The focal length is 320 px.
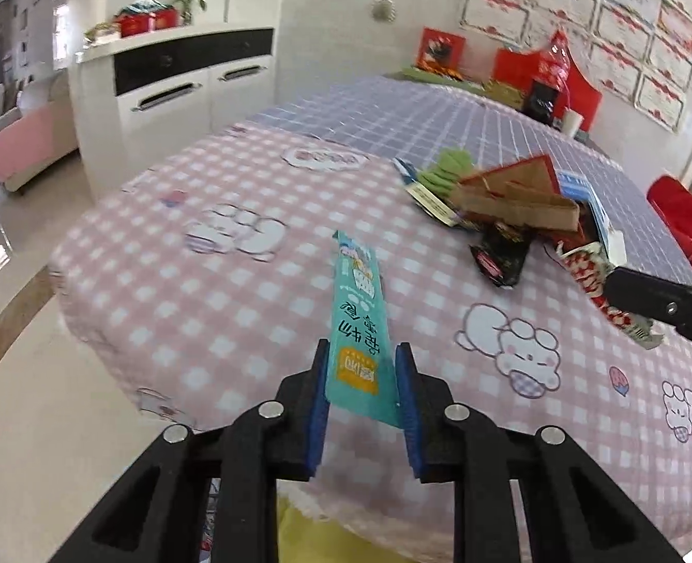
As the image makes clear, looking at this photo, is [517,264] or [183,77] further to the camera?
[183,77]

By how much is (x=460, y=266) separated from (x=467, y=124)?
18.33 inches

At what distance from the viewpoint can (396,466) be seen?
0.132m

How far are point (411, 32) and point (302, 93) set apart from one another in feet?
2.025

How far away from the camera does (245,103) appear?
1.258 meters

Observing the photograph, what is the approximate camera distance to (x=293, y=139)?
14.77 inches

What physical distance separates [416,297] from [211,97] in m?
1.287

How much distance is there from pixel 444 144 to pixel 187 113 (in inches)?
40.78

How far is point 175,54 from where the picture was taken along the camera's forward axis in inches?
30.93

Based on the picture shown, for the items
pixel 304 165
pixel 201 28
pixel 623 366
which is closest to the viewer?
pixel 623 366

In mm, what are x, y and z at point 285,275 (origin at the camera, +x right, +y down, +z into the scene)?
(-40, -4, 210)

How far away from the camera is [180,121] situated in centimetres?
98.0

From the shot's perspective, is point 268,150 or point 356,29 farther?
point 356,29

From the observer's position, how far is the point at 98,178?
3.408 ft

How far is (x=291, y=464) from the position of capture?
0.219ft

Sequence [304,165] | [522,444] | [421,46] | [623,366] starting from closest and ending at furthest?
[522,444], [623,366], [304,165], [421,46]

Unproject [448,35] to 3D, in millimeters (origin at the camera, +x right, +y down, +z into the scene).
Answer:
(380, -943, 908)

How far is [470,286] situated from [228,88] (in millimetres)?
1362

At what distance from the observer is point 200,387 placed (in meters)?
0.147

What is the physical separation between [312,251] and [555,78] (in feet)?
3.310

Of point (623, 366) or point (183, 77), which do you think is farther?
point (183, 77)

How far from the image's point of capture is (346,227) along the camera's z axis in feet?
0.838

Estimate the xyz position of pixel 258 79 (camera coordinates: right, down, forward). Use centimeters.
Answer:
(-42.9, -95.2, 125.8)
